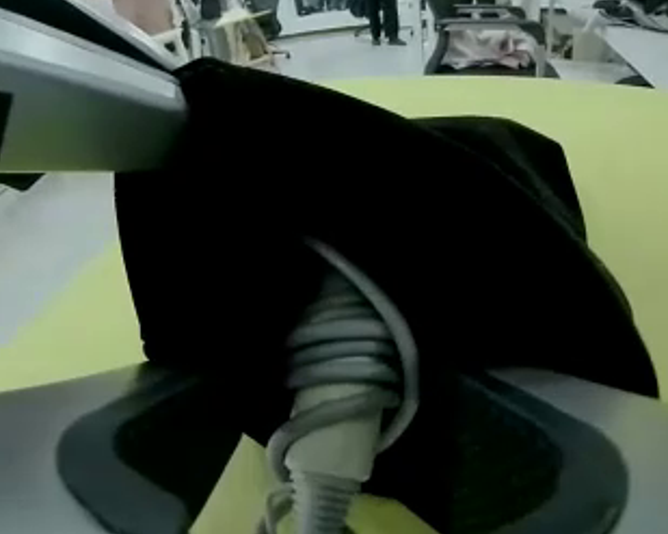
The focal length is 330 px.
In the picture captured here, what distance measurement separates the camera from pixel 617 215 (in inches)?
6.99

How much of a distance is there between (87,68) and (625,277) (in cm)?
24.5

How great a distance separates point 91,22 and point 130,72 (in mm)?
40

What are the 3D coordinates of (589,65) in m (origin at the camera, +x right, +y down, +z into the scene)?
(1.767, -1.270, 1.605)

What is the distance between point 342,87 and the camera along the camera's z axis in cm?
42.6

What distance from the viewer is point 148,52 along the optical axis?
8.5 centimetres

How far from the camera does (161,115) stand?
7.4 centimetres

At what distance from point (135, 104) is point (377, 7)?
4406 millimetres

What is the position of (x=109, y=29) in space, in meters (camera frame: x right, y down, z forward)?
(-0.076, -0.075, 0.077)

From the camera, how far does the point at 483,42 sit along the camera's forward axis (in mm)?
935

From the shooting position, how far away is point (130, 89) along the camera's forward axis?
63 millimetres

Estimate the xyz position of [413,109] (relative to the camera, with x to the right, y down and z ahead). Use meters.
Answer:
(0.092, -0.175, 0.334)

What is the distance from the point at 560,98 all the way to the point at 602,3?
0.99 m

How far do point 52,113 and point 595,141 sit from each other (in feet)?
1.16

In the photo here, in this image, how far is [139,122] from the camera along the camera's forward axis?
0.07 metres

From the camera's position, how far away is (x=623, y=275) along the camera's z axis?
152mm

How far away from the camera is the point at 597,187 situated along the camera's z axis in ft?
0.65
